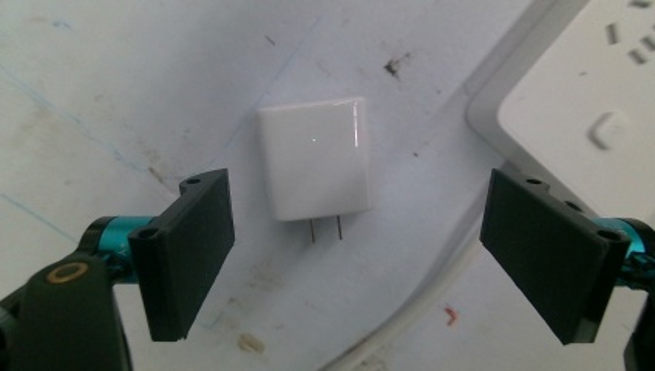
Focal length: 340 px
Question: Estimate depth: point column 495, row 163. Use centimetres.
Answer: 16.7 cm

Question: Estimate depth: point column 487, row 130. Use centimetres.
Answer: 15.1 cm

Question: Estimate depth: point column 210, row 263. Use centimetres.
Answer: 9.3 cm

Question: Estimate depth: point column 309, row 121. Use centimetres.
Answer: 13.5 cm

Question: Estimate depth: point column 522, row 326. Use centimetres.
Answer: 18.6 cm

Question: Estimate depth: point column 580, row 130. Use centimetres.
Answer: 13.6 cm

